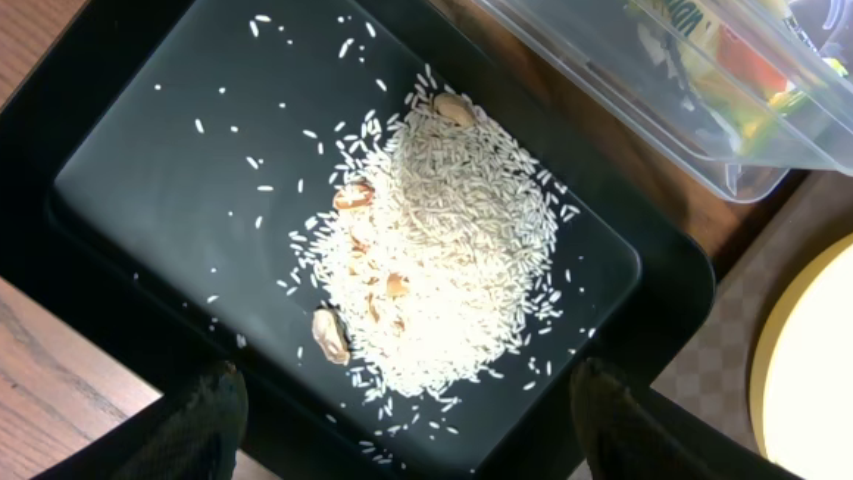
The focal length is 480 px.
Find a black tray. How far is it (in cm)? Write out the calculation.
Pixel: (144, 184)
Endpoints: (73, 25), (568, 421)
Span in the image = sqrt((568 - 73)**2 + (421 - 25)**2) = 634 px
Real span ~ 26.8 cm
Distance = focal length * real span / span in the image = 480 * 26.8 / 634 = 20.3 cm
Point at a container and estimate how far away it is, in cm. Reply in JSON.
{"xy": [612, 33], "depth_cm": 20.6}
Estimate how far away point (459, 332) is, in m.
0.23
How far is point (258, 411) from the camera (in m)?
0.22
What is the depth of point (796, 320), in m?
0.24
